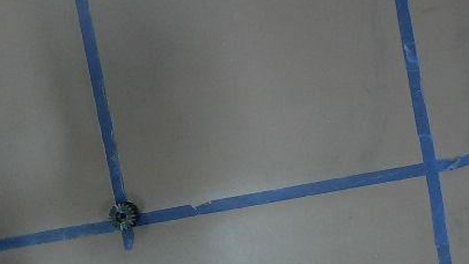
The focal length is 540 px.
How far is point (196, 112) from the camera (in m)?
0.42
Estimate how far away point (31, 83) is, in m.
0.42
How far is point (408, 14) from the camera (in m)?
0.41
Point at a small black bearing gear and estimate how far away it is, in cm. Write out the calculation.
Position in the image: (123, 214)
Opposite edges: (109, 215), (139, 215)
Span in pixels = 139 - 109 = 30 px
True span ≈ 2.3 cm
Distance from the camera = focal length · true span / span in pixels = 540 · 2.3 / 30 = 41.4 cm
